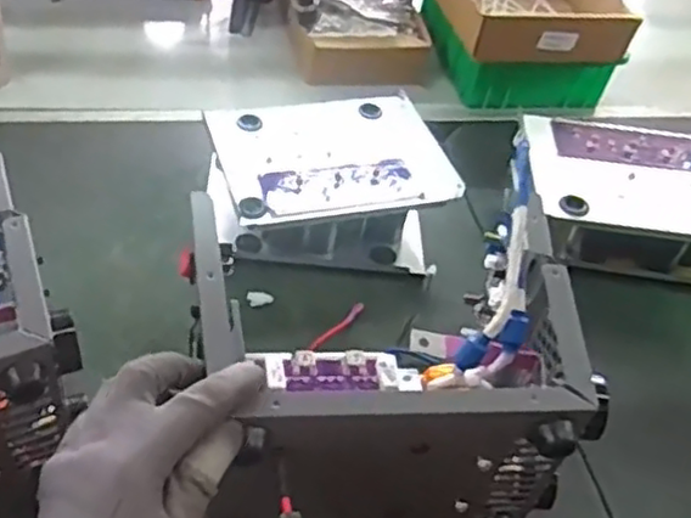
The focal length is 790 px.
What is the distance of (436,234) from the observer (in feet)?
2.382

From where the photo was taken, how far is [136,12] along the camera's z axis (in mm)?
1037

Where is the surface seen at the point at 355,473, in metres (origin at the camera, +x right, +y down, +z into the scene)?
(0.005, 0.127, 0.473)

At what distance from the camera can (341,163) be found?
0.703 metres

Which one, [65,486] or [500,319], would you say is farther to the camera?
[500,319]

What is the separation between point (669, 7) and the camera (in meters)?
1.349

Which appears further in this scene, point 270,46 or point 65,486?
point 270,46

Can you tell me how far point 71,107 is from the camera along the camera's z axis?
825 millimetres

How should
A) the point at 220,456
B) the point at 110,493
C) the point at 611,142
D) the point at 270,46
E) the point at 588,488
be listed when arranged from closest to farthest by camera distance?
the point at 110,493, the point at 220,456, the point at 588,488, the point at 611,142, the point at 270,46

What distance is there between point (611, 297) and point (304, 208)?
285mm

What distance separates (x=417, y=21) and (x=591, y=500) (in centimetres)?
60.7

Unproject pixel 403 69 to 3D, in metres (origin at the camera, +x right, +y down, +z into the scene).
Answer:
(0.064, -0.218, 0.926)

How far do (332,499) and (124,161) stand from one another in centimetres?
43.5

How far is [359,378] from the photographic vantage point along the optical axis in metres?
0.465

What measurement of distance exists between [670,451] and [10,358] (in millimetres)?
469

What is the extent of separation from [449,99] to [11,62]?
497 mm

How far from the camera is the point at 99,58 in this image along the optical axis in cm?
92.3

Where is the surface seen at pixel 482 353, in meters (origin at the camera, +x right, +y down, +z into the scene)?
(0.079, 0.055, 0.477)

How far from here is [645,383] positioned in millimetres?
637

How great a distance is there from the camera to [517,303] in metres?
0.477

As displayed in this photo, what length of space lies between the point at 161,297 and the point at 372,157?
0.740 ft

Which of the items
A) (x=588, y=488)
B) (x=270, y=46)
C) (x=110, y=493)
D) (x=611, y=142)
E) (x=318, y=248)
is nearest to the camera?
(x=110, y=493)

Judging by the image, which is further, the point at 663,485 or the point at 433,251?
the point at 433,251
